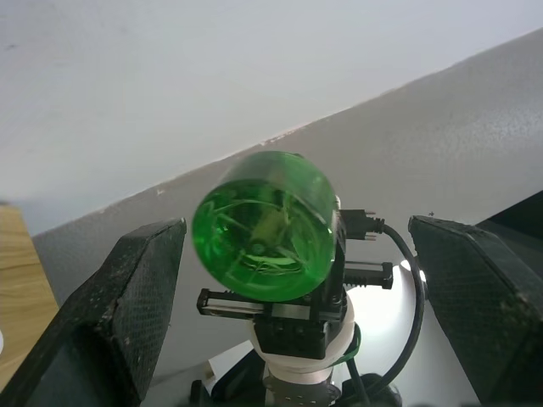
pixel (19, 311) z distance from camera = 0.395 m.
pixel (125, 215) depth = 0.726 m.
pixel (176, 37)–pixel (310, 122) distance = 0.411 m.
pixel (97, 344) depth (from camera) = 0.060 m.
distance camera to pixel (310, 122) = 0.716 m.
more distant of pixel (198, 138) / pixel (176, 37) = Pixel (198, 138).
